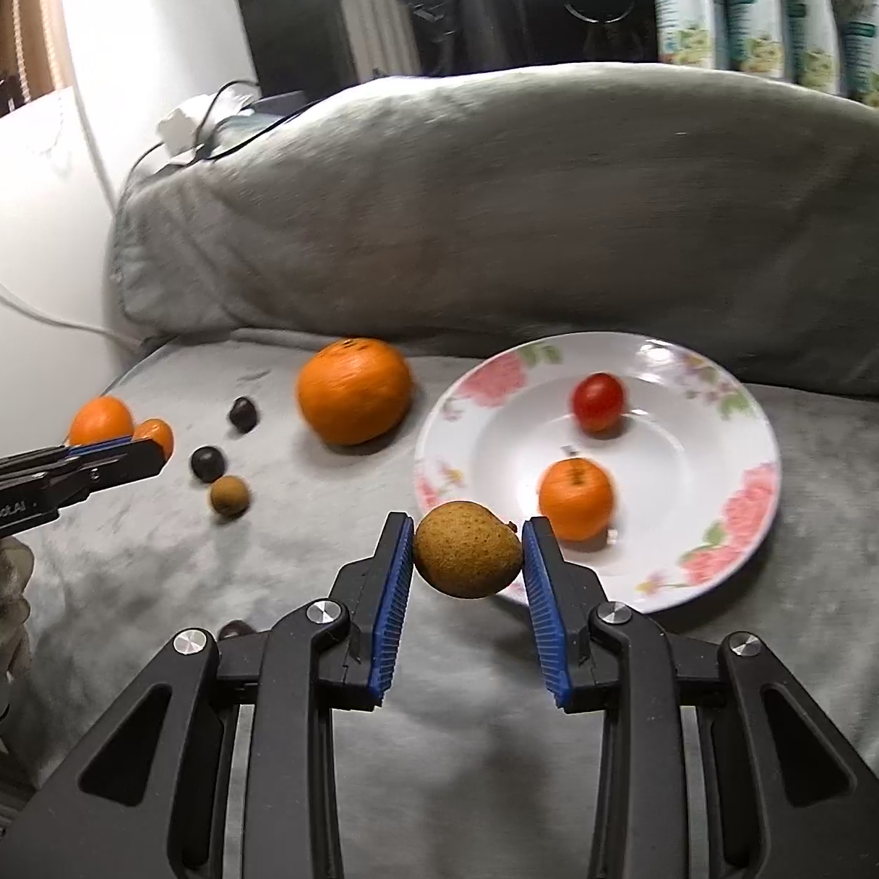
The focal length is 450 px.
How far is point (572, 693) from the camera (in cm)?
6.2
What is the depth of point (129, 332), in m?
0.446
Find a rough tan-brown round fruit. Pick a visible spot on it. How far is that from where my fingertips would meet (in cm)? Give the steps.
Where the fingertips would meet: pixel (466, 537), depth ≈ 12.9 cm
Rough tan-brown round fruit: pixel (469, 554), depth ≈ 10.7 cm
Forward = object depth - fingertip depth = 10.7 - 12.9 = -2.2 cm
Right of the fingertips ≈ 0.1 cm
Down from the fingertips ≈ -0.2 cm
Distance = √(forward² + right² + down²) = √((-2.2)² + 0.1² + (-0.2)²) = 2.2 cm
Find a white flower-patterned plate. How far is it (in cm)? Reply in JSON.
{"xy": [695, 462], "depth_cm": 20.6}
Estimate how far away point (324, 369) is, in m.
0.255
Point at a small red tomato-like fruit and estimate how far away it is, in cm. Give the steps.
Pixel: (598, 397)
Edges: (587, 378), (612, 427)
Size in pixels = √((612 - 587)² + (427 - 378)²) = 55 px
True size ≈ 3.0 cm
Distance from the camera = focal length · true size / size in pixels = 450 · 3.0 / 55 = 24.5 cm
